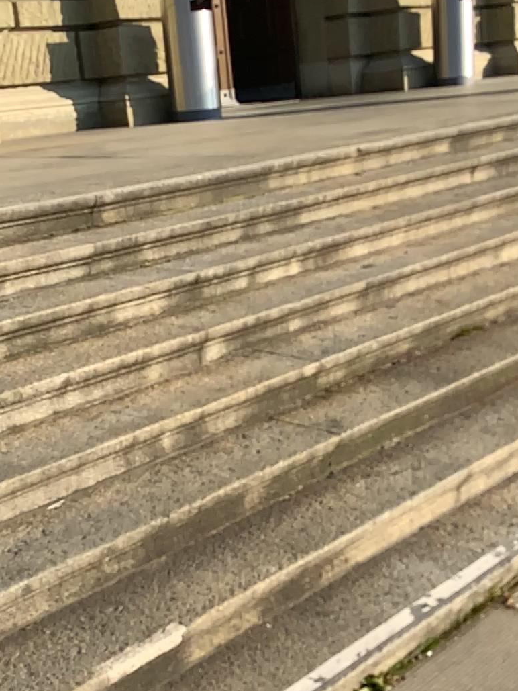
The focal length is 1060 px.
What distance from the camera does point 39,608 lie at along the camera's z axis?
105 inches

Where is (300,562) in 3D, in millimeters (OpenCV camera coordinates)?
(118, 608, 2981)

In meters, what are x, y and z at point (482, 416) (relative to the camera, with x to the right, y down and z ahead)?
(0.81, 0.26, 3.87)

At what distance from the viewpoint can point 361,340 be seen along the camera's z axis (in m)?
4.14

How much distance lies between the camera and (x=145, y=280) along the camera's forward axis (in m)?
4.22

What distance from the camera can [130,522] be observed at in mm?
2990

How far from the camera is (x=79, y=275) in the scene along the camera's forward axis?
4135 millimetres

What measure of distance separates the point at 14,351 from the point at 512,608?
178cm

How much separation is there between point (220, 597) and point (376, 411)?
114 cm

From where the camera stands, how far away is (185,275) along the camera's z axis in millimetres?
4341

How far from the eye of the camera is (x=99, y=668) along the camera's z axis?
8.10ft

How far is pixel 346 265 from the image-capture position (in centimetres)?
480

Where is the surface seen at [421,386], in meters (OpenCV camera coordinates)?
(0.60, 0.15, 3.93)

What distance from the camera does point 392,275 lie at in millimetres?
4764
